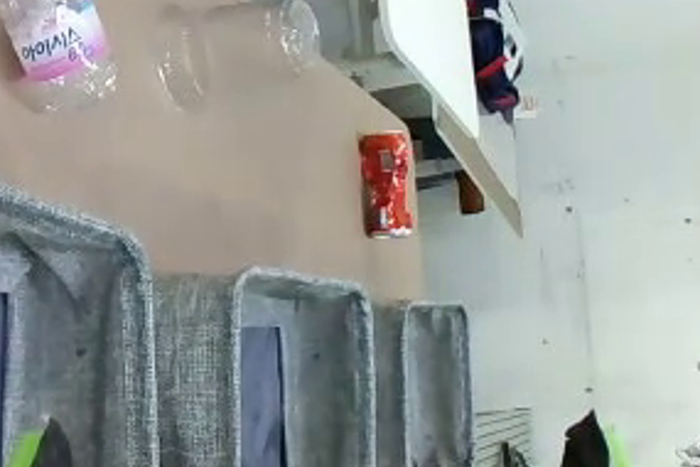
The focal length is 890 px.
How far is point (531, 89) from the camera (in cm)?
375.5
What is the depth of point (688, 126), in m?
3.405
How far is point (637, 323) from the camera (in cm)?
341.5
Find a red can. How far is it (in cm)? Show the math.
Location: (384, 151)
Endpoints: (385, 134), (388, 237)
Apparent span = √((388 − 385)² + (237 − 134)²) = 103 px
Physical span ≈ 12.5 cm
Depth = focal length × physical span / apparent span = 890 × 12.5 / 103 = 108.0 cm
